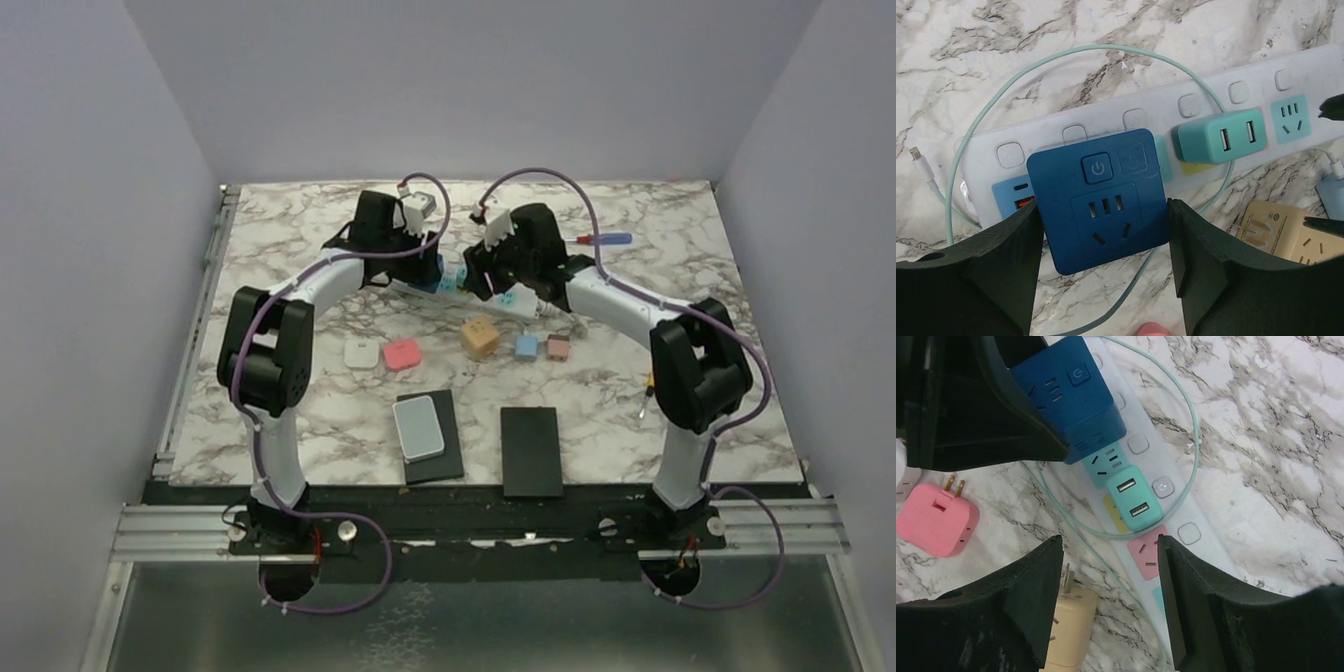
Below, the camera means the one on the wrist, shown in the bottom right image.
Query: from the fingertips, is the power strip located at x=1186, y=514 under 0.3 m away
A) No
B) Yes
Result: B
